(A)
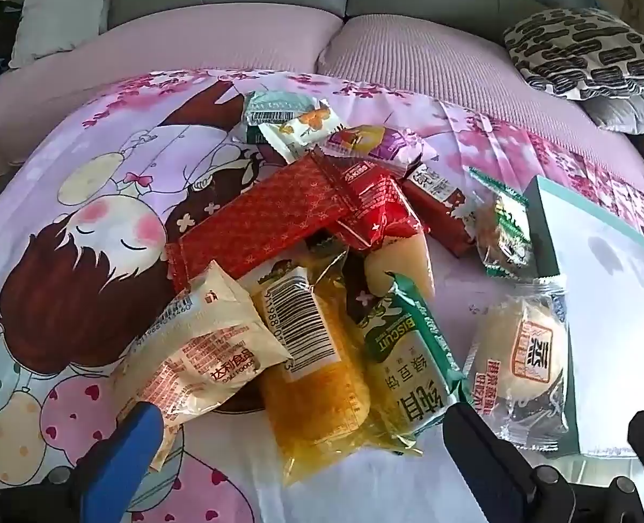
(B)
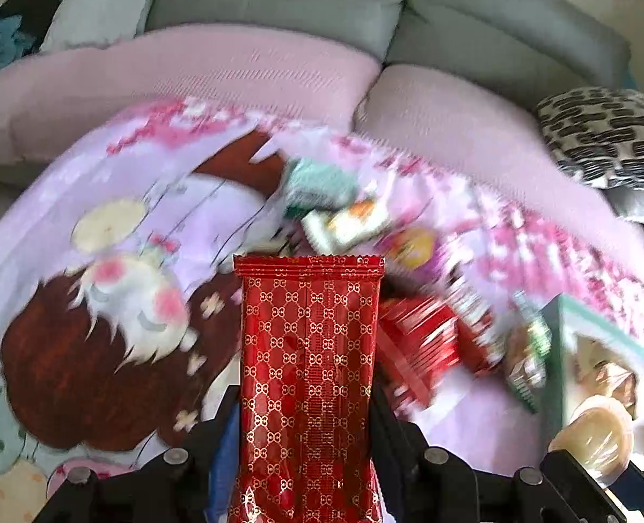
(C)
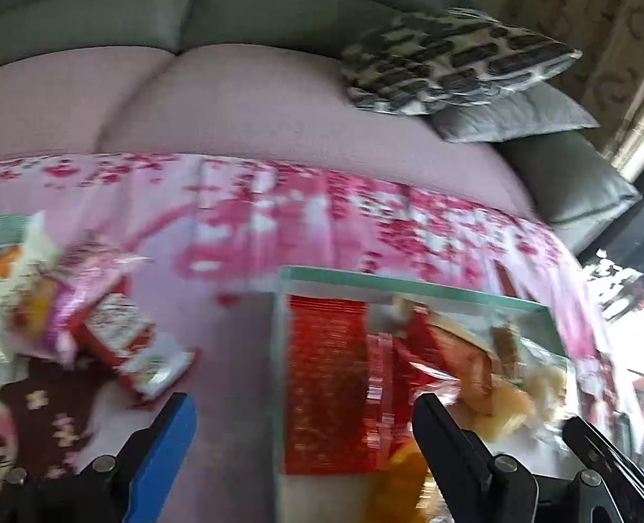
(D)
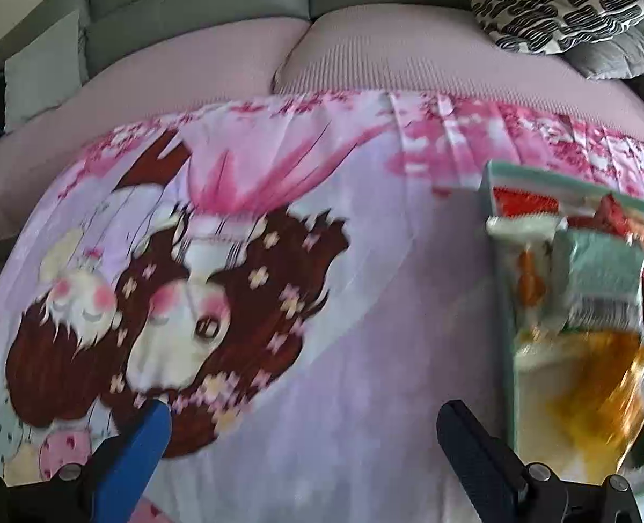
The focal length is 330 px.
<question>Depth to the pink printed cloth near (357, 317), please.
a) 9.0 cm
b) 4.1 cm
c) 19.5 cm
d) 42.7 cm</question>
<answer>c) 19.5 cm</answer>
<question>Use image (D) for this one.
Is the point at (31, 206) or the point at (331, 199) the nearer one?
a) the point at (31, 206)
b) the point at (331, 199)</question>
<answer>b) the point at (331, 199)</answer>
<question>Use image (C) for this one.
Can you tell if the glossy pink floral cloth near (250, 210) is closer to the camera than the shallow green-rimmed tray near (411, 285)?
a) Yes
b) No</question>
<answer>b) No</answer>
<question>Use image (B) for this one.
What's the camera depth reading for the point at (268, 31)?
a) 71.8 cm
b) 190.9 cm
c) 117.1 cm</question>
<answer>a) 71.8 cm</answer>
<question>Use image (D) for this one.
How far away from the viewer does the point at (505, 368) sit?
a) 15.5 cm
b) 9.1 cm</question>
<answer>a) 15.5 cm</answer>
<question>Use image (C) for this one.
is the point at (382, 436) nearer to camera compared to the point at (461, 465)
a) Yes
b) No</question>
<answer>b) No</answer>
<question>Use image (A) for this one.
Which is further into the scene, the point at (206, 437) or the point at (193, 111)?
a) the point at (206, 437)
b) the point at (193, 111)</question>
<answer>b) the point at (193, 111)</answer>
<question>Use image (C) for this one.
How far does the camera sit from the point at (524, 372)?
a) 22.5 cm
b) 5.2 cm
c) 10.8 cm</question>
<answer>a) 22.5 cm</answer>
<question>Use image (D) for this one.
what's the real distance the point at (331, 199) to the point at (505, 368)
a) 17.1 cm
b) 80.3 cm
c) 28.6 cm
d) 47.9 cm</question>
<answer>a) 17.1 cm</answer>
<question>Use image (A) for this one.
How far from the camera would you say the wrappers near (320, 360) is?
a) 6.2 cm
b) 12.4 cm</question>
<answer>b) 12.4 cm</answer>
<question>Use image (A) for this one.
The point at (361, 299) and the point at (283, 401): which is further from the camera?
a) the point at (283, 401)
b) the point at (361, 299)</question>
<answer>b) the point at (361, 299)</answer>
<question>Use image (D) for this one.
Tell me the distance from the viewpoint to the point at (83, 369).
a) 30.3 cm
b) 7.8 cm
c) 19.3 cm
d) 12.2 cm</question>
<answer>c) 19.3 cm</answer>
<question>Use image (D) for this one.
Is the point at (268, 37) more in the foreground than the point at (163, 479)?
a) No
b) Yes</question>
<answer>a) No</answer>
